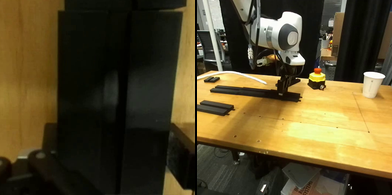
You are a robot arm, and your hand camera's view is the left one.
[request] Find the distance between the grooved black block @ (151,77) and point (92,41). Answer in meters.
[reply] 0.036 m
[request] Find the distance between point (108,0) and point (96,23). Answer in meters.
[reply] 0.014 m
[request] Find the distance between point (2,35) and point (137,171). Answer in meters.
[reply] 0.112 m
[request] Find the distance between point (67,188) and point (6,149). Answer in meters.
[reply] 0.092 m
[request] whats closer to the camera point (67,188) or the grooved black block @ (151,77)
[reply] point (67,188)
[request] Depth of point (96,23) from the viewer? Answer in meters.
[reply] 0.140 m
